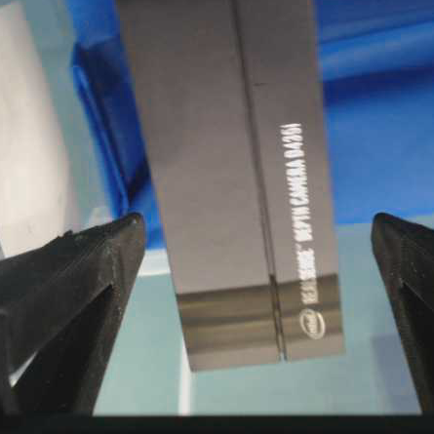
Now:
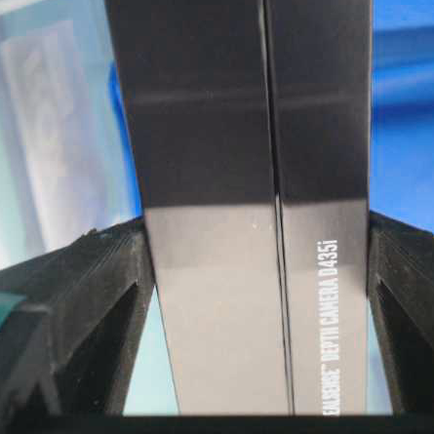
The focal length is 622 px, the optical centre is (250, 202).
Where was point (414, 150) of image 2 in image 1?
[400, 123]
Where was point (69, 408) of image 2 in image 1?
on the gripper
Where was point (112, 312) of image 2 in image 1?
on the gripper
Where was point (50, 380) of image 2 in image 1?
on the gripper
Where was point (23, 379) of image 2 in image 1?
on the gripper
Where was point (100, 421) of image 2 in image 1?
on the gripper
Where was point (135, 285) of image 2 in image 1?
on the gripper
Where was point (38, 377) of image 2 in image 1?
on the gripper
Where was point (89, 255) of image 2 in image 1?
on the gripper
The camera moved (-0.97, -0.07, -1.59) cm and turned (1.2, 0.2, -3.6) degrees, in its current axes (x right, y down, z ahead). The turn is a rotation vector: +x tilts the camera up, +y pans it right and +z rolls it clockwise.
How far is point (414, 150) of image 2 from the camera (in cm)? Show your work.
Same point in image 1: (400, 123)
Lens distortion: small
With the camera's turn undone = (400, 123) rotated by (-1.2, -0.2, 3.6) degrees = (402, 146)
Parallax in x = 402 - 414 = -12 px
Pixels from centre = 402 - 250 = 152 px
Depth = (focal length × move right - pixels from centre × move ahead) / parallax = (622 × (-0.97) - 152 × (-1.59)) / (-12) = (-603.34 - (-241.68)) / (-12) = -361.66 / (-12) = 30.1 cm
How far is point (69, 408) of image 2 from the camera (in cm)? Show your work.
Same point in image 1: it moves with the camera, so can't triangulate
Estimated depth ≈ 11.7 cm
